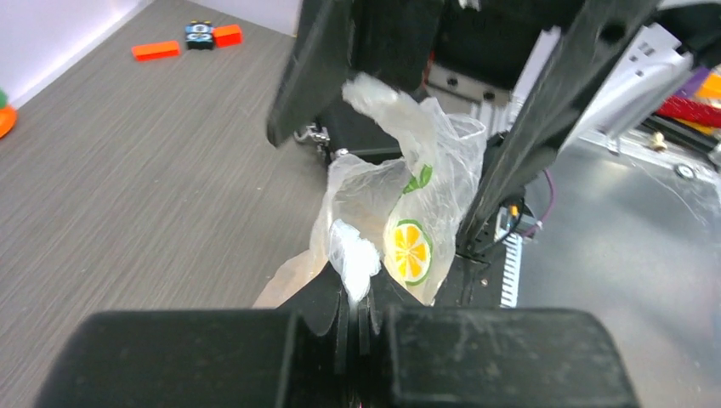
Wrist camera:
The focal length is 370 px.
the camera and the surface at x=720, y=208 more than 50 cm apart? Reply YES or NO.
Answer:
YES
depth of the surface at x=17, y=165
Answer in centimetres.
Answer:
53.5 cm
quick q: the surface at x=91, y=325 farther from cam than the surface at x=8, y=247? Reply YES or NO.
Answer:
NO
